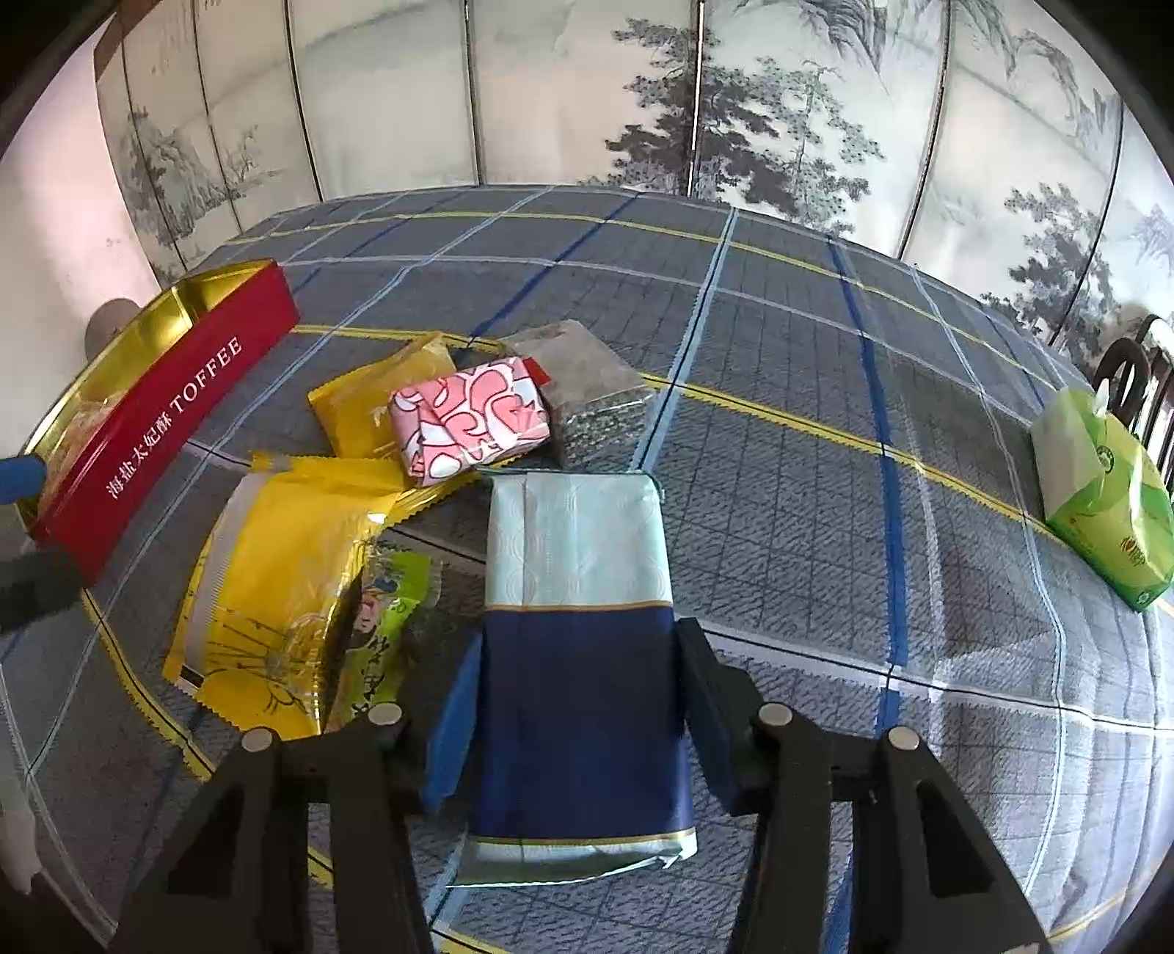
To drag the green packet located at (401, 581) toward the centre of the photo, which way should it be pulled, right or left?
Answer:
right
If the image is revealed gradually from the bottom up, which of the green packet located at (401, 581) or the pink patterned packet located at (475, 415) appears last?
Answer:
the pink patterned packet
